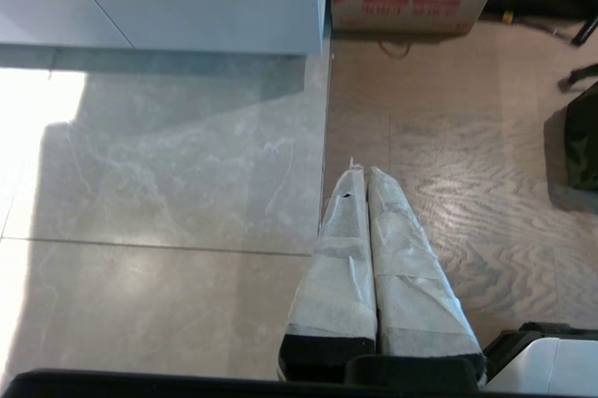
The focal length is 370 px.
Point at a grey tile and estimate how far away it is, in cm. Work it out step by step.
Location: (181, 162)
Opposite edges: (42, 139), (322, 154)
Span in pixels = sqrt((322 - 42)**2 + (154 - 139)**2) = 280 px
Real span ~ 58.3 cm
Distance from the camera = focal length * real span / span in pixels = 370 * 58.3 / 280 = 77.0 cm
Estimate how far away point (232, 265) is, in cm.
67.5
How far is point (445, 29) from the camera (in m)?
0.781
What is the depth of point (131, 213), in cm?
70.4
